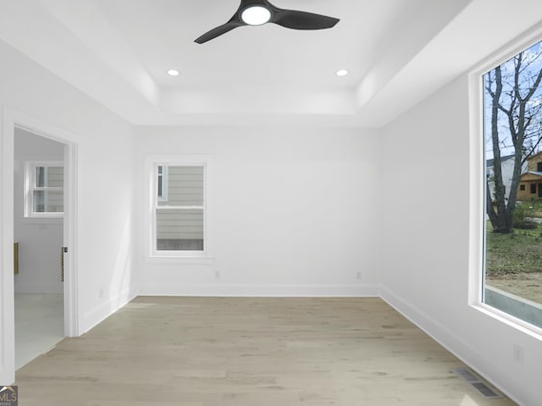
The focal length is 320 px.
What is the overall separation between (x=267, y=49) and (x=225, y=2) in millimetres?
802

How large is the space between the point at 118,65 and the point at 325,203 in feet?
10.3

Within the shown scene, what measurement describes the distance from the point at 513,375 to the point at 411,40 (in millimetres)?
2558

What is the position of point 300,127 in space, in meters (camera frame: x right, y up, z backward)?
(0.43, 1.10, -4.64)

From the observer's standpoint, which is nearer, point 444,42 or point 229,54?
point 444,42

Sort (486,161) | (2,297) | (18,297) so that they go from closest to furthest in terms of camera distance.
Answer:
(2,297)
(486,161)
(18,297)

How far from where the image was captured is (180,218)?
4.78 metres

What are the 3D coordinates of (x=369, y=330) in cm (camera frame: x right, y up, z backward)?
(105, -137, -341)

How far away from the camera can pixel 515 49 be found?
233cm

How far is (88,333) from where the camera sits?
10.5ft

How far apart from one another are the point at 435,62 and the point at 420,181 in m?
1.37

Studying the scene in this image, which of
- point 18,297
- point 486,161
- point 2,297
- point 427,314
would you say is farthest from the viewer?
point 18,297

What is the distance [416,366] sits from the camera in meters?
2.65

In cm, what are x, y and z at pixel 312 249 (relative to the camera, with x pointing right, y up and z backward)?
(61, -69, -466)

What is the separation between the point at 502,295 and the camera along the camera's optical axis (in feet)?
8.19

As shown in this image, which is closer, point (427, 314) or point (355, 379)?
point (355, 379)

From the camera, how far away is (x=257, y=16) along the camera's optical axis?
2000mm

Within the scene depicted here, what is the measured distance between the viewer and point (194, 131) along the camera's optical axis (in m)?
4.62

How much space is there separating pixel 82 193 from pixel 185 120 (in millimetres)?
1660

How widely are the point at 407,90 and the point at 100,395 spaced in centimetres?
371

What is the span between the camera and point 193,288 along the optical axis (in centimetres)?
462

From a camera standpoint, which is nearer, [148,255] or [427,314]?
[427,314]

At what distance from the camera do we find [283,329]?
11.2 feet
